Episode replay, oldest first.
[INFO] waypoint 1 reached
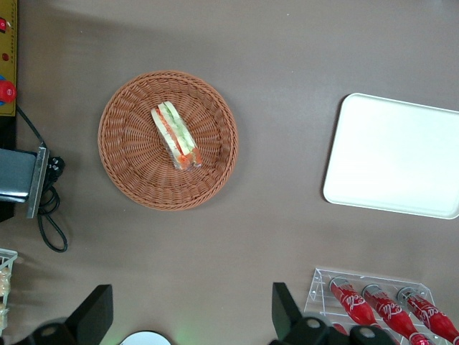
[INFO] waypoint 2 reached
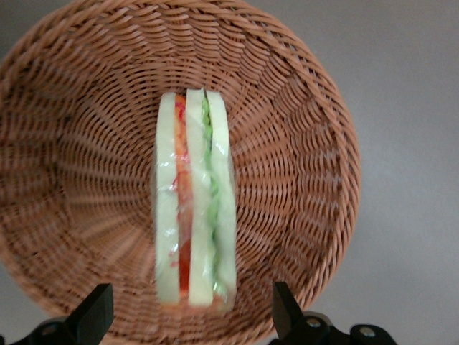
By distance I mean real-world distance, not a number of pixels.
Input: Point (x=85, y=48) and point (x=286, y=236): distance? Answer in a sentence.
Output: The real-world distance between point (x=85, y=48) and point (x=286, y=236) is approximately 22.6 centimeters.
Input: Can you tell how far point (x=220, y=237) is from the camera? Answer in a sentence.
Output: Seen from the camera, point (x=220, y=237) lies at a depth of 16.5 centimeters.
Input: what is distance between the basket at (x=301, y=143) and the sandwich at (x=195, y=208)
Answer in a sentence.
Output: The 3D distance between the basket at (x=301, y=143) and the sandwich at (x=195, y=208) comes to 11.7 centimeters.
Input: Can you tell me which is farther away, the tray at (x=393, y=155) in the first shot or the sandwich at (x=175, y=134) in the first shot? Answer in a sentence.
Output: Ranking the tray at (x=393, y=155) in the first shot and the sandwich at (x=175, y=134) in the first shot by depth, the farther comes out as the tray.
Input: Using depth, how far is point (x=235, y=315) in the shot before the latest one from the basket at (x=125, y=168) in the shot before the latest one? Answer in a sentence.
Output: The 3D distance between point (x=235, y=315) in the shot before the latest one and the basket at (x=125, y=168) in the shot before the latest one comes to 46.6 centimeters.
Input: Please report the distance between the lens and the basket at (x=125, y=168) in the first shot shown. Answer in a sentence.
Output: The range from the camera to the basket at (x=125, y=168) in the first shot shown is 62.1 centimeters.
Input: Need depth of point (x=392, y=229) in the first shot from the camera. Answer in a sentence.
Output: From the lens, point (x=392, y=229) in the first shot is about 71.3 centimeters away.
